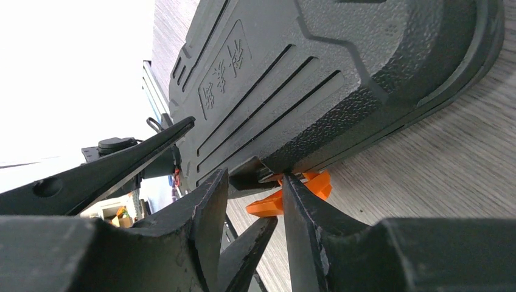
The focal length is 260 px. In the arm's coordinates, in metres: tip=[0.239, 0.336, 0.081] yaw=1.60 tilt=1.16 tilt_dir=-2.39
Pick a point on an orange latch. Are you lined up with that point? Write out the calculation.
Orange latch: pixel (268, 207)
Going straight down, the gripper lands at: (262, 175)
Error right in the image: about 0.001 m
Error up in the image: about -0.019 m
Image right, in the arm's axes = (cos(yaw), sin(yaw)) = (cos(1.60), sin(1.60)) = (-0.029, 1.000)
Image up, in the arm's axes = (-sin(yaw), cos(yaw)) = (-1.000, -0.029)
Move = error right * image right + error up * image up = 0.001 * (-0.029, 1.000) + (-0.019) * (-1.000, -0.029) = (0.019, 0.002) m
Target = tip + move = (0.239, 0.336) + (0.019, 0.002) = (0.258, 0.338) m
Distance to move = sqrt(0.019^2 + 0.002^2) = 0.019 m
Lined up (within 0.02 m)? 0.019 < 0.02, so yes
